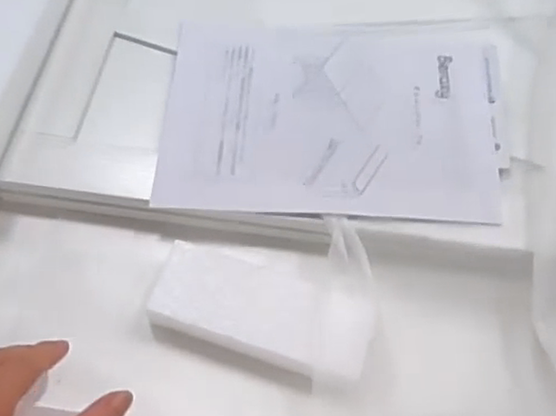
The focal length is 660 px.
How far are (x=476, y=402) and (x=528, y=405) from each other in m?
0.037

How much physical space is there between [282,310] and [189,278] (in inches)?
2.96

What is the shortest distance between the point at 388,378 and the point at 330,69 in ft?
0.925

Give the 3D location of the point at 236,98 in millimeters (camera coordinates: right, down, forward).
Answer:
(-37, -99, 591)

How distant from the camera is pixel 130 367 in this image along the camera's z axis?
50.0cm

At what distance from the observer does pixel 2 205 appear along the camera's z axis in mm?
571

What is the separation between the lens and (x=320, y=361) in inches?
18.75

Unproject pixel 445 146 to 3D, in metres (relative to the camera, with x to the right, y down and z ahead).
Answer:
(0.144, -0.053, 0.562)

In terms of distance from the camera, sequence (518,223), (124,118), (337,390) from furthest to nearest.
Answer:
(124,118)
(518,223)
(337,390)

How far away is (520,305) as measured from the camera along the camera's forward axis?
1.661 ft

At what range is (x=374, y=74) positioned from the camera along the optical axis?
600mm

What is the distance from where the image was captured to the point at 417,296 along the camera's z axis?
509 millimetres

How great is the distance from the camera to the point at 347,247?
513 millimetres

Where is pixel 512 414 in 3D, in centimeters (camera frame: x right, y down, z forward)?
(17.2, 15.2, 48.1)

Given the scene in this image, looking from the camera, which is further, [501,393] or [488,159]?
[488,159]

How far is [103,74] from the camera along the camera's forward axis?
1.987 ft

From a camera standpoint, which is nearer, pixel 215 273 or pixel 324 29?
pixel 215 273

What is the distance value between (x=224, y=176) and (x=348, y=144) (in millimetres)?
110

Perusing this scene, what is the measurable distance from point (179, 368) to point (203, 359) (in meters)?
0.020

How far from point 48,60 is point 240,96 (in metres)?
0.177

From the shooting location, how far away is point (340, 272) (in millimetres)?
506

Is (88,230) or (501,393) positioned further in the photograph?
(88,230)

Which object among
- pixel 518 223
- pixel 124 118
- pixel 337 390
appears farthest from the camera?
pixel 124 118
